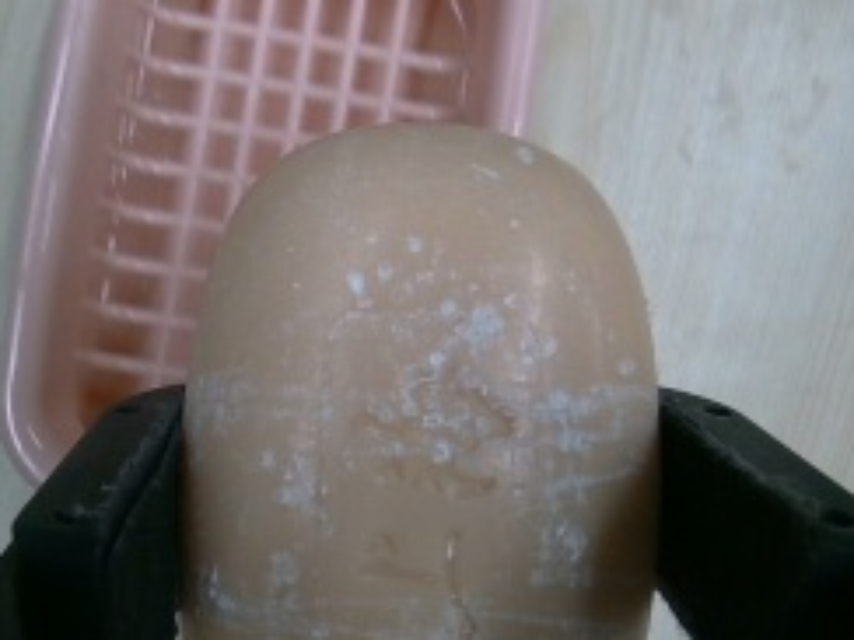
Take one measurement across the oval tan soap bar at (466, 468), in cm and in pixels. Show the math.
Actual span: about 5.1 cm
Edge pixels: (187, 468), (656, 468)
Span in the image = 656 - 187 = 469 px
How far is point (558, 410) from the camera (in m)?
0.076
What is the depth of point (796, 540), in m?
0.068
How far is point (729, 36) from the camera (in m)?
0.166
